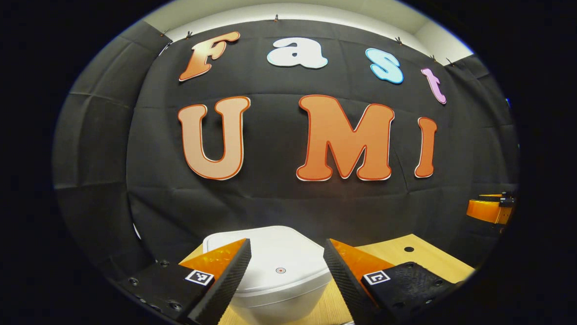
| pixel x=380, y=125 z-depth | 51.1 centimeters. |
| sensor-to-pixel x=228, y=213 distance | 58.8 centimeters. |
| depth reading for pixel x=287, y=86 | 50.3 centimeters. |
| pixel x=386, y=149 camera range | 52.0 centimeters. |
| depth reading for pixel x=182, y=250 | 57.3 centimeters. |
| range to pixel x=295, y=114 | 50.6 centimeters. |
